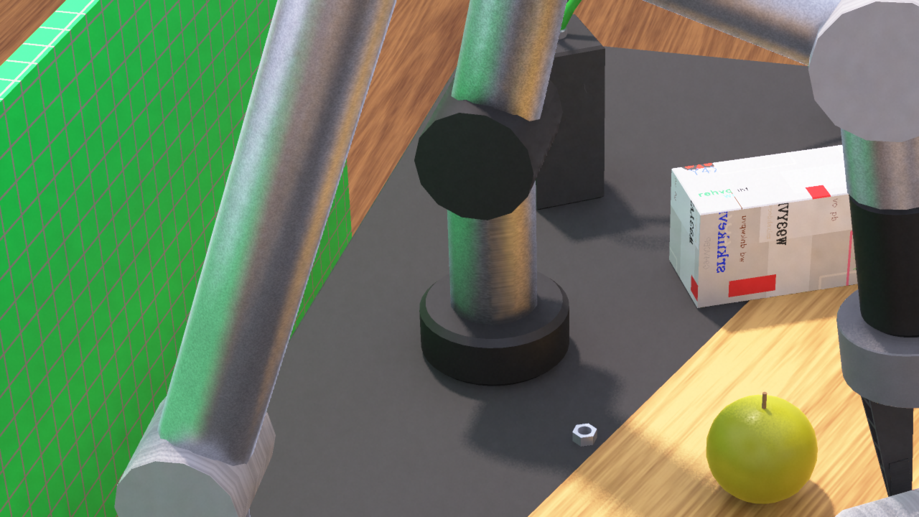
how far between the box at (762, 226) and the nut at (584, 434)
~19 centimeters
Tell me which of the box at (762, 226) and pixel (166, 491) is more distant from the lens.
the box at (762, 226)
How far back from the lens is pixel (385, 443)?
~127 centimeters
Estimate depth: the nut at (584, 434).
~127 centimeters
